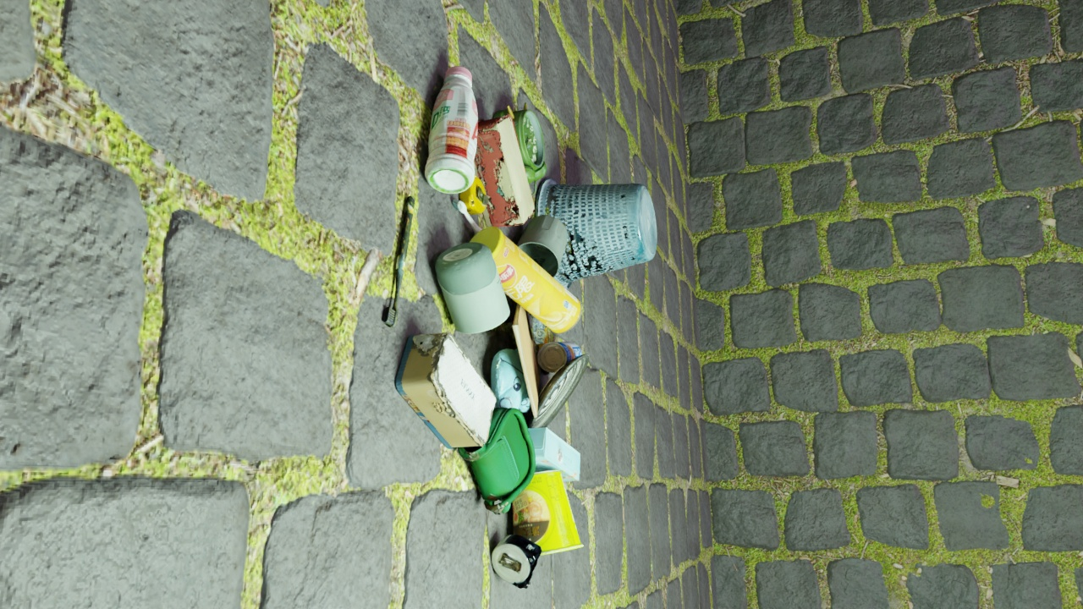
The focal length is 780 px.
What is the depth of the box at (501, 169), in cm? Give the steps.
Edge pixels: (489, 119), (516, 225)
Real size parallel to the image plane ≈ 17.5 cm
Size in pixels = sqrt((516 - 489)^2 + (225 - 119)^2) = 109 px
Distance = focal length * real size / size in pixels = 780 * 17.5 / 109 = 125.2 cm
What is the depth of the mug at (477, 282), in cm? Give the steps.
Edge pixels: (457, 245), (485, 331)
Real size parallel to the image plane ≈ 12.7 cm
Size in pixels = sqrt((485 - 457)^2 + (331 - 245)^2) = 90 px
Distance = focal length * real size / size in pixels = 780 * 12.7 / 90 = 110.1 cm
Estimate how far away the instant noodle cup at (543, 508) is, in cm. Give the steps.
Edge pixels: (534, 473), (559, 552)
Real size parallel to the image plane ≈ 12.9 cm
Size in pixels = sqrt((559 - 534)^2 + (552 - 473)^2) = 83 px
Distance = focal length * real size / size in pixels = 780 * 12.9 / 83 = 121.2 cm
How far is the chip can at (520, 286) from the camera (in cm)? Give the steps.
Edge pixels: (473, 236), (574, 325)
Real size parallel to the image plane ≈ 20.8 cm
Size in pixels = sqrt((574 - 473)^2 + (325 - 236)^2) = 135 px
Distance = focal length * real size / size in pixels = 780 * 20.8 / 135 = 120.2 cm
